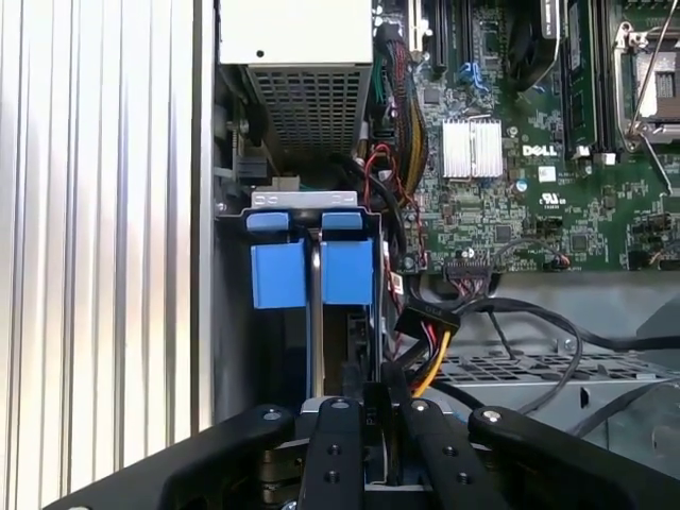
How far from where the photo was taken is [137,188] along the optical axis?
1.115 ft

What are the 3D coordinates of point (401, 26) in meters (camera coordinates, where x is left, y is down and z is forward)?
(-0.046, -0.179, 0.318)

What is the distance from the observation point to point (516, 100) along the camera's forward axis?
0.32 m

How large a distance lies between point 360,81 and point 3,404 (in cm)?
36.4

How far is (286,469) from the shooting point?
106 millimetres

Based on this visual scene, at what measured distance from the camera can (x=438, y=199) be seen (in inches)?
12.55

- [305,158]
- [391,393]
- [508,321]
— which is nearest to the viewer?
[391,393]

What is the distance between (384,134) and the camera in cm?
31.2

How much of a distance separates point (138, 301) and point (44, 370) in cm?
9.1

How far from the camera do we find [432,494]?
0.08 metres

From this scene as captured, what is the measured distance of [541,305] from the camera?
0.33 metres

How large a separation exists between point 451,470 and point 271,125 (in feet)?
0.64

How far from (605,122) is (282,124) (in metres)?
0.24

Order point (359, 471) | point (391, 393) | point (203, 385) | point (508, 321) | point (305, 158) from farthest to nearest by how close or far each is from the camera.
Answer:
1. point (508, 321)
2. point (305, 158)
3. point (203, 385)
4. point (391, 393)
5. point (359, 471)

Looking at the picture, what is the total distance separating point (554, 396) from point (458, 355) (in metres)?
0.10

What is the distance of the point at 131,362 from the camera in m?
0.33

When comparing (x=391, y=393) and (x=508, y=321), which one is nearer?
(x=391, y=393)

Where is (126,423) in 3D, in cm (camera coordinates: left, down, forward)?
(16.9, 12.9, 32.9)

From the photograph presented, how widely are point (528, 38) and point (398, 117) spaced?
106mm

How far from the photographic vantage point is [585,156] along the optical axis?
0.32 meters

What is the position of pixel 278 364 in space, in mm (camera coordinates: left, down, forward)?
(47, 80, 318)

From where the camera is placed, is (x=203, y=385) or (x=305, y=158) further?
(x=305, y=158)
